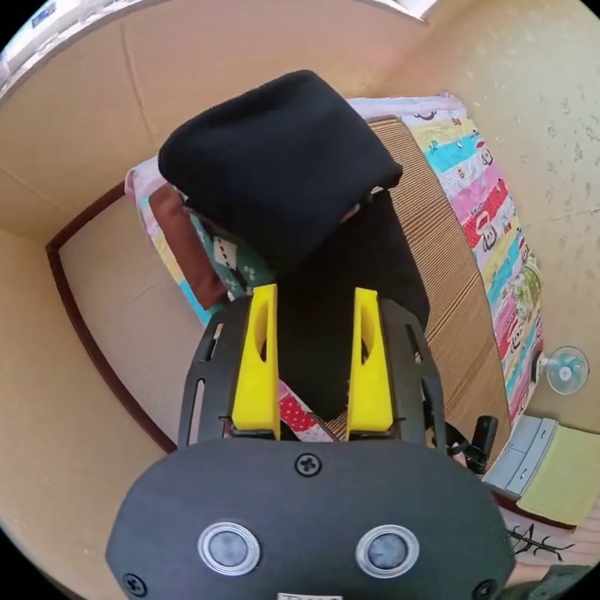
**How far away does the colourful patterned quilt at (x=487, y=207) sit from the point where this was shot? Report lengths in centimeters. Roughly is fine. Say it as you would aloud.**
seventy-five centimetres

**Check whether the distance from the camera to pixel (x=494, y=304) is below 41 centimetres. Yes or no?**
no

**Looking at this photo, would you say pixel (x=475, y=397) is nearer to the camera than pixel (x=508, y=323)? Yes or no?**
yes

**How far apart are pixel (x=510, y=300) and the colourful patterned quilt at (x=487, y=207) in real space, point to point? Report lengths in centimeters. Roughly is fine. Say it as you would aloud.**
fifty-one centimetres

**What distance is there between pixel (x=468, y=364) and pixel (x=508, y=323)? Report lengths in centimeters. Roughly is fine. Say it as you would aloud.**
forty-nine centimetres

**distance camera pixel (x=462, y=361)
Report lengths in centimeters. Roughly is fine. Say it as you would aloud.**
sixty-five centimetres

